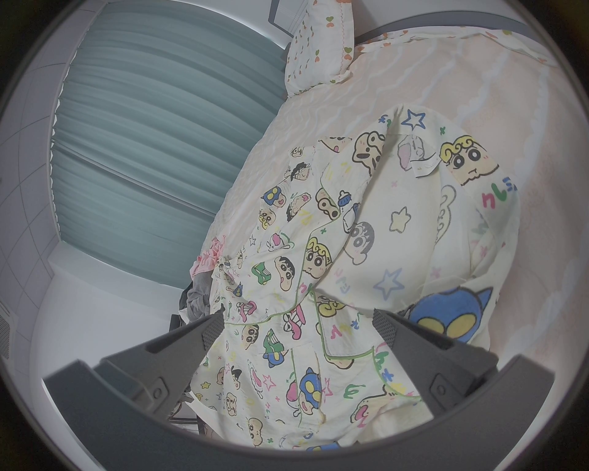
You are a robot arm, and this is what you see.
Compared with the spot at (271,162), is the spot at (239,175) closer to the camera? Nope.
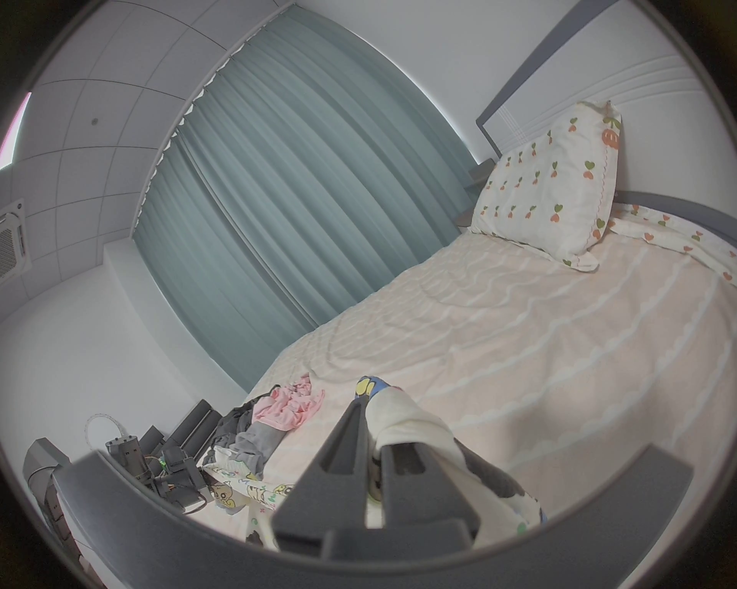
Compared with the spot at (264,341), is the spot at (220,437) closer to the camera? Yep.
